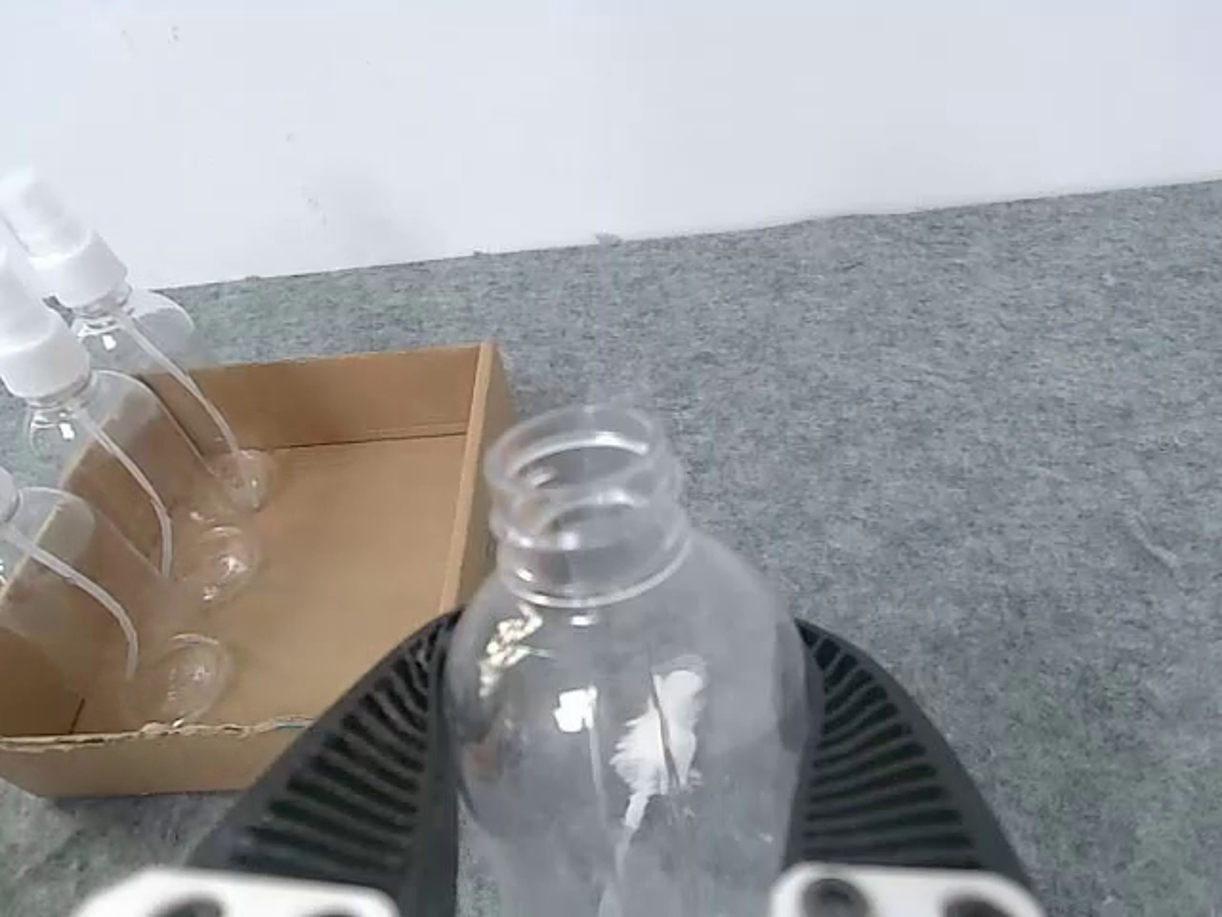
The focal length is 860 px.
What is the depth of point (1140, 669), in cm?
28.2
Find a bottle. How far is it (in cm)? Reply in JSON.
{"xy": [625, 669], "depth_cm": 10.1}
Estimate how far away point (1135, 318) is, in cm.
38.8
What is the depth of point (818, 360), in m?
0.39
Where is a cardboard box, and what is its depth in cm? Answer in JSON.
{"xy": [371, 526], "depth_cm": 34.8}
